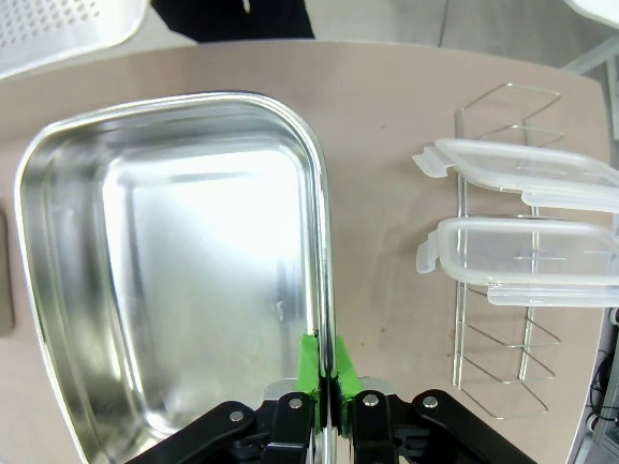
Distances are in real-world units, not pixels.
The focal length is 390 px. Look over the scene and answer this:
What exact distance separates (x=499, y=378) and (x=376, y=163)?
28.3 centimetres

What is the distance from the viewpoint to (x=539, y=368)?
389 millimetres

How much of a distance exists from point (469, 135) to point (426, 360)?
0.246m

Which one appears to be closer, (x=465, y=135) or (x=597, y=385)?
(x=465, y=135)

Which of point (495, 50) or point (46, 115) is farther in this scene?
point (495, 50)

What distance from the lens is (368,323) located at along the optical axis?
0.392 meters

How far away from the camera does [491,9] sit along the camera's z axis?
1.235m

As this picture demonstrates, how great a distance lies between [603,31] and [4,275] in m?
2.185

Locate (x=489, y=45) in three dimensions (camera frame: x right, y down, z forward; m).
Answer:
(0.678, -0.701, 1.236)

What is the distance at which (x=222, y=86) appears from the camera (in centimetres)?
38.7

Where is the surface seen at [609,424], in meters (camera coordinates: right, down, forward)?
(1.182, 0.743, 1.051)

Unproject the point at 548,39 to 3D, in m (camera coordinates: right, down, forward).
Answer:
(0.984, -0.795, 1.245)

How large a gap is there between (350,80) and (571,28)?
1.572 m

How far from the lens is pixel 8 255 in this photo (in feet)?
1.298

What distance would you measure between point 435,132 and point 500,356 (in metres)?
0.259

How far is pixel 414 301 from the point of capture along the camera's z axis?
1.280 ft

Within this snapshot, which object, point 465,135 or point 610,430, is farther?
point 610,430

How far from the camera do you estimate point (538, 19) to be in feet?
4.075

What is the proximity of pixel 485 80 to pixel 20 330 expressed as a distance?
0.649m

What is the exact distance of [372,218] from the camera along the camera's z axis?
38.8cm

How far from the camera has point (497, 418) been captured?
39.1 cm
